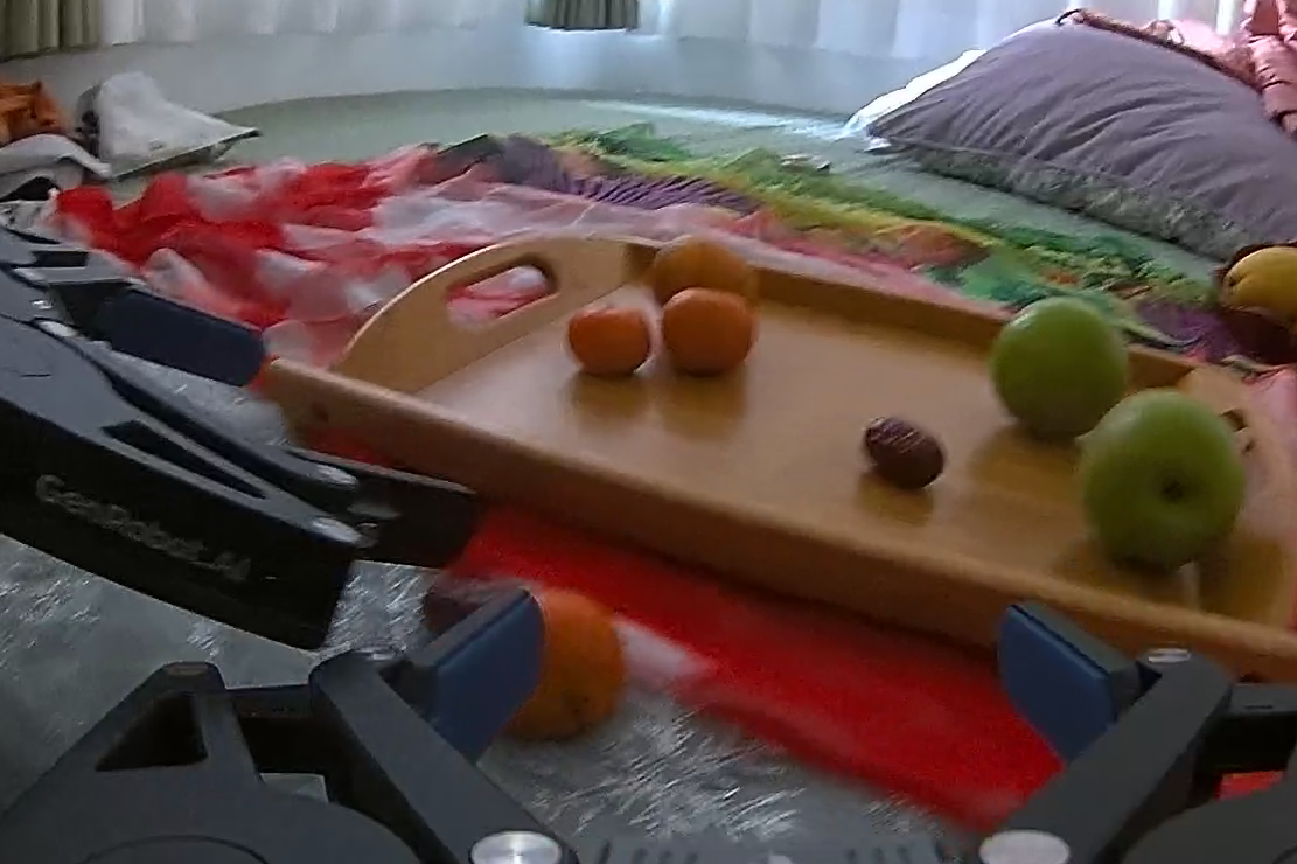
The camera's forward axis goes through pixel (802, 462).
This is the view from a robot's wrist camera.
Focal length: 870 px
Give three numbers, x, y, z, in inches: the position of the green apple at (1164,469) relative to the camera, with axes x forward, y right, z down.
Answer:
(9.6, 4.6, 0.9)
